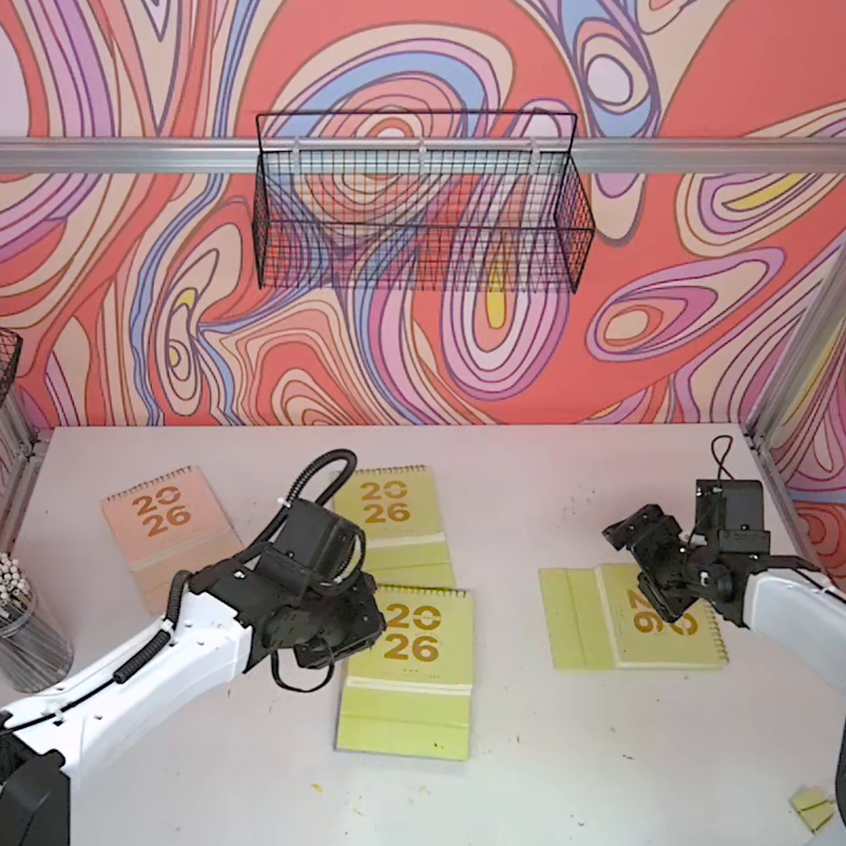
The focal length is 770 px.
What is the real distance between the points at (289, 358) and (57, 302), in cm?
33.3
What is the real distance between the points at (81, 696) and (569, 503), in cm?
81.5
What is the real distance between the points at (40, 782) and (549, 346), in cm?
94.6
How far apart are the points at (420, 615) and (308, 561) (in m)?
0.349
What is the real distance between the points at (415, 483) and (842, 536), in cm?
60.0
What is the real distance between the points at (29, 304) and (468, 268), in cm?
61.3
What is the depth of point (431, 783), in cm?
88.0
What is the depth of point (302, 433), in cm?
125.3
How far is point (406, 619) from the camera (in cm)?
96.6
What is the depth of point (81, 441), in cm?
125.3
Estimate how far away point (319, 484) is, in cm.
115.1
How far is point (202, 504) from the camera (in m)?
1.119
